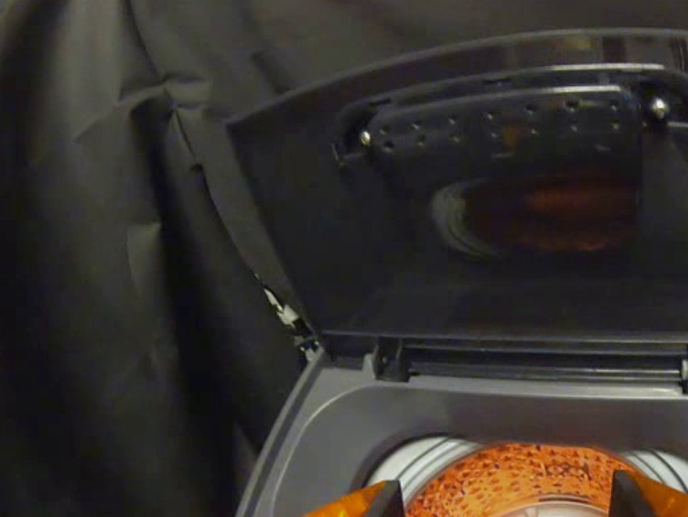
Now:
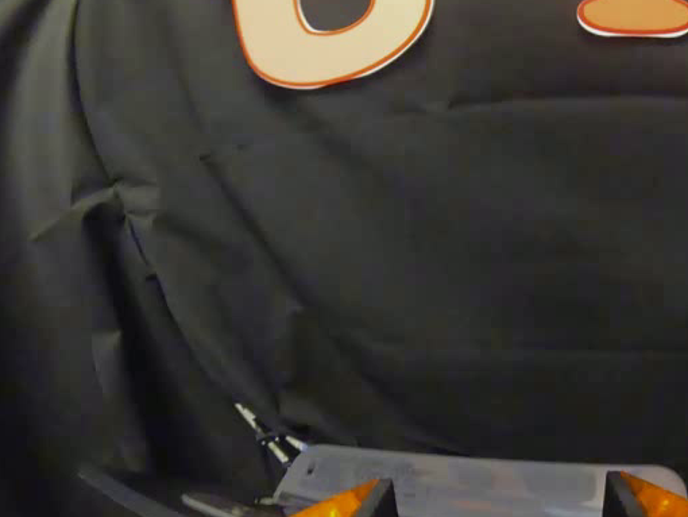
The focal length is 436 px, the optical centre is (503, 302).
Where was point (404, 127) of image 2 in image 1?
[468, 3]
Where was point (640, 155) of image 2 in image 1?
[687, 26]
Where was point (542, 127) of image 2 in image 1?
[599, 1]
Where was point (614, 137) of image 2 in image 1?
[663, 10]
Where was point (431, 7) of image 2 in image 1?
out of view
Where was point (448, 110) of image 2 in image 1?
out of view
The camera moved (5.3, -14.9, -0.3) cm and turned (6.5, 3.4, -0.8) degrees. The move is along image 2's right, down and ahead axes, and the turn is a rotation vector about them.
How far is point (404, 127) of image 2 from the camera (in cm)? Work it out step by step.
Same point in image 1: (468, 3)
Lens distortion: too large to triangulate
Depth by eye ≈ 47.0 cm
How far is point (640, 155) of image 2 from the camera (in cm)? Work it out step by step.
Same point in image 1: (687, 26)
Lens distortion: too large to triangulate
Depth by eye ≈ 44.7 cm
